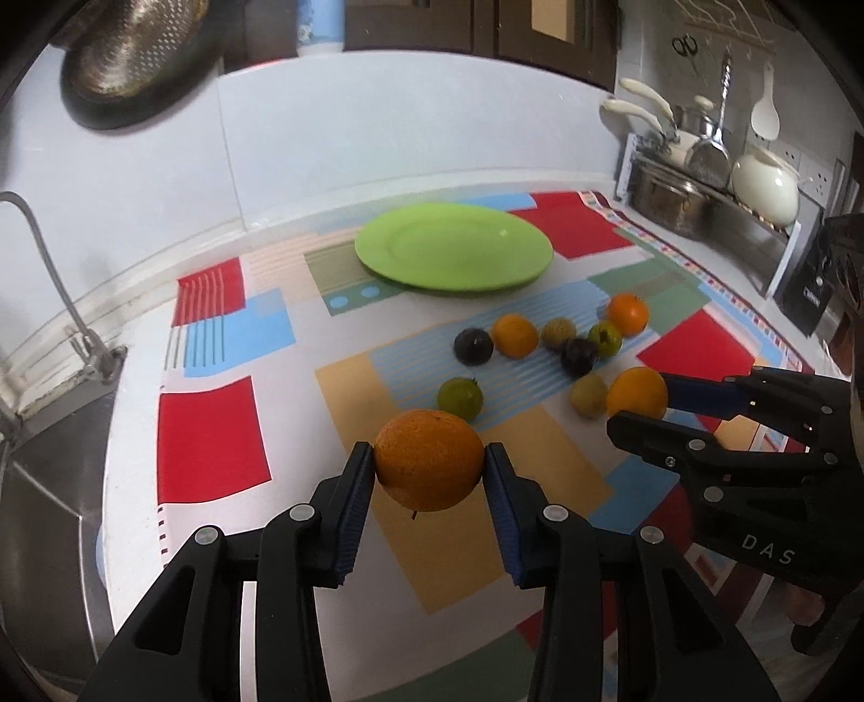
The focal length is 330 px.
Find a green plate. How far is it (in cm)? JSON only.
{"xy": [433, 244], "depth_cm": 36.0}
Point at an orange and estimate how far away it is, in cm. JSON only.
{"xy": [427, 452], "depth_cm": 10.3}
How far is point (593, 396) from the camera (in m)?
0.192
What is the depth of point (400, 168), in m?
0.385
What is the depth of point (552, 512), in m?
0.075
